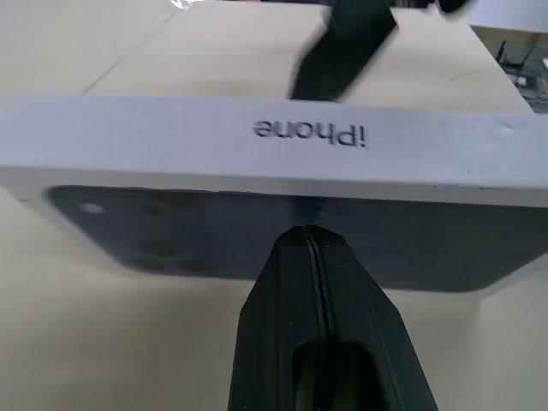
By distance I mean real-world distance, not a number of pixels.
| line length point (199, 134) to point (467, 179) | 2.6 inches |
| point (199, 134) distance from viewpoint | 3.4 inches |
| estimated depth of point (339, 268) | 2.8 inches |
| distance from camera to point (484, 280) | 5.0 inches |
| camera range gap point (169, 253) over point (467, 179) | 1.8 inches |
